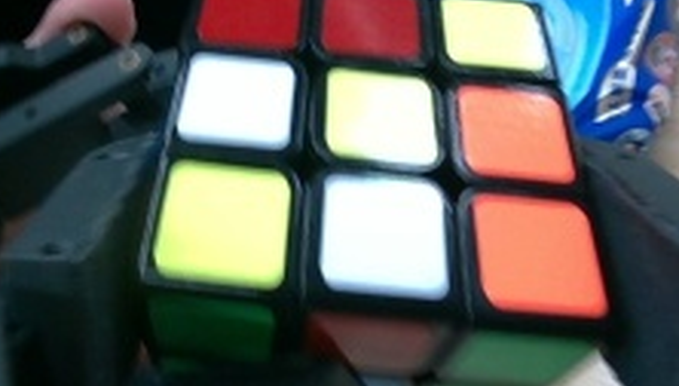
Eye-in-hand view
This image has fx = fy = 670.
The picture puts the spot at (365, 310) at a depth of 8.6 centimeters.
The depth at the spot at (270, 7) is 9.5 centimeters.
The camera is separated from the spot at (368, 274) by 7.8 centimeters.
The spot at (368, 274) and the spot at (542, 268) are 2.1 centimeters apart.
The spot at (264, 29) sits 9.3 centimeters from the camera.
The camera sees the spot at (209, 170) at a depth of 8.0 centimeters.
Along the camera's viewing axis, the spot at (515, 301) is 7.8 centimeters out.
